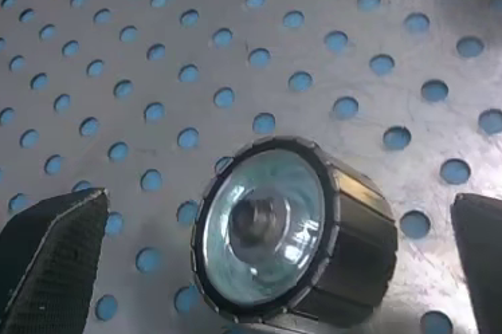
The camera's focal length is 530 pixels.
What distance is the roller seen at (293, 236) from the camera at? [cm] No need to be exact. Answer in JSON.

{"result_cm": 9}

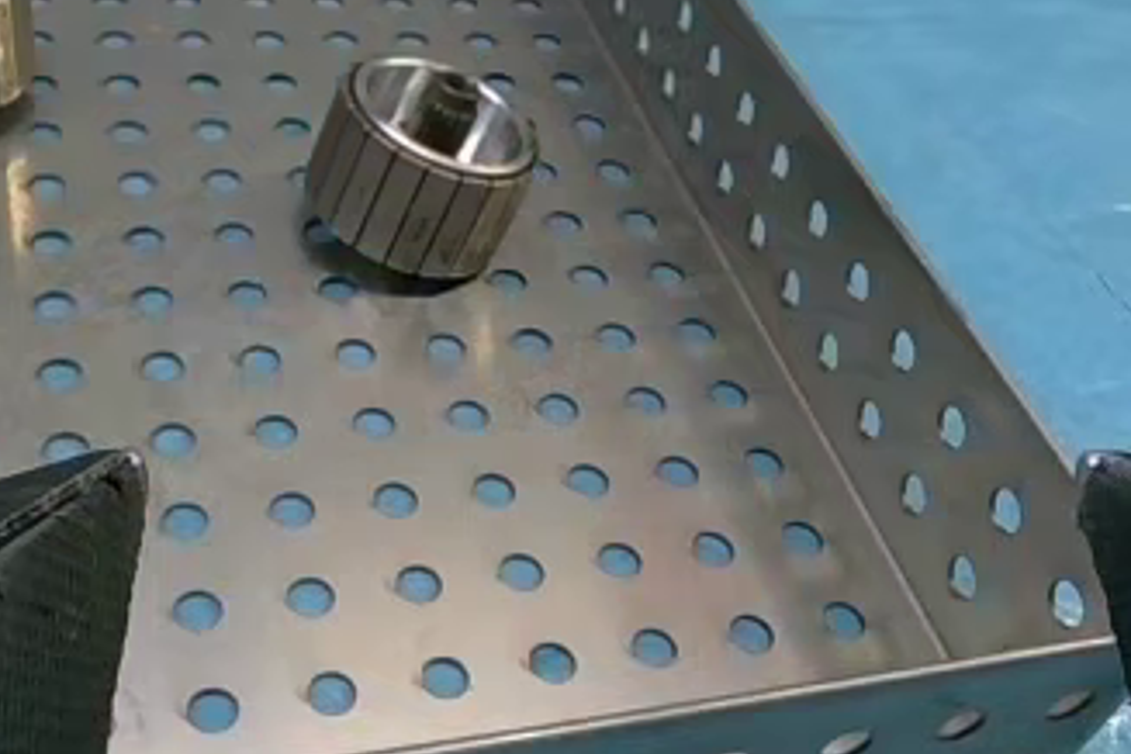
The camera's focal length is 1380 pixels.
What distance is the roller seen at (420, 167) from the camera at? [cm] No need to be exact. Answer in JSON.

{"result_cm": 21}

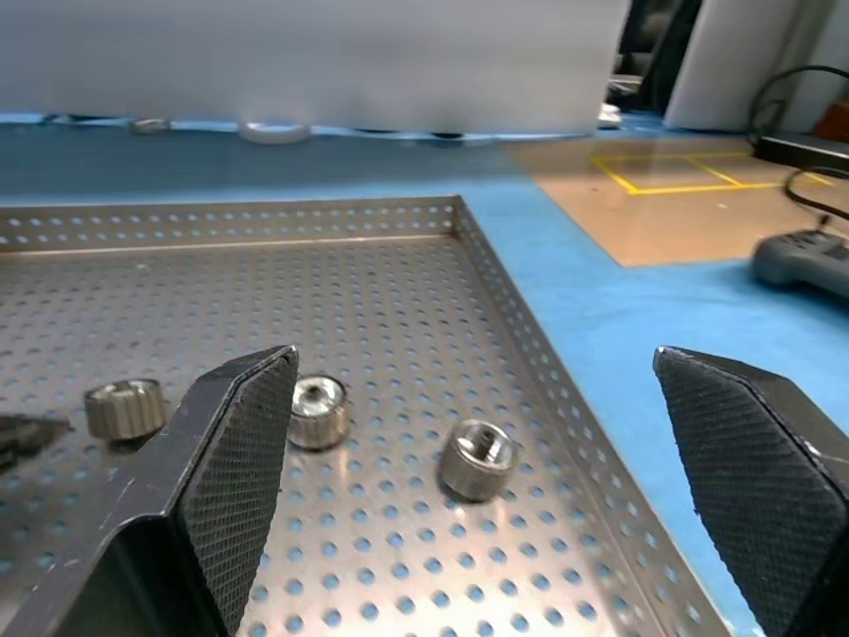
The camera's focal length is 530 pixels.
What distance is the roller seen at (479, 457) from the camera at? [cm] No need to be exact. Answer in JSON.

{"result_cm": 25}

